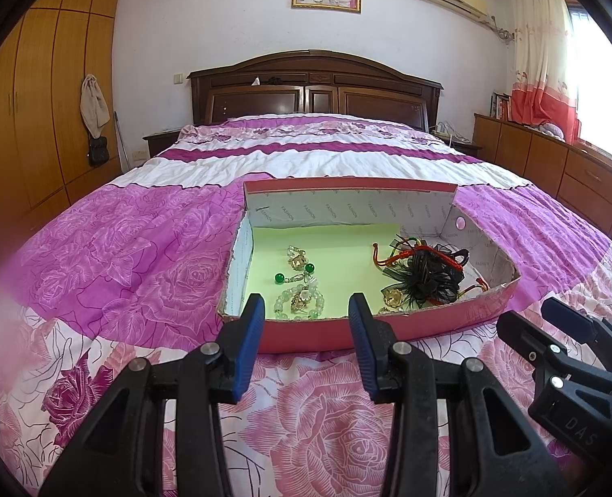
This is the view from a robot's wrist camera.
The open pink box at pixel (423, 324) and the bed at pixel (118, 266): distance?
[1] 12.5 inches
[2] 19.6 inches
[1]
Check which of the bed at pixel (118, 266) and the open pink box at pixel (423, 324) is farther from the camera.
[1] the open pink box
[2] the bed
[2]
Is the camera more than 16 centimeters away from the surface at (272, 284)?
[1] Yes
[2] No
[1]
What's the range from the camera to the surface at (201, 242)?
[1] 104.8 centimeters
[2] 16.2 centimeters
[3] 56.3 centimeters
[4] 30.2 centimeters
[4]
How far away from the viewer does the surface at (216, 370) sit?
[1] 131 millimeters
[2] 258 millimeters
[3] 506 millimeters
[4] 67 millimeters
[4]
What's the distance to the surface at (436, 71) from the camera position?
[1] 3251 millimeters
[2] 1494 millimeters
[2]
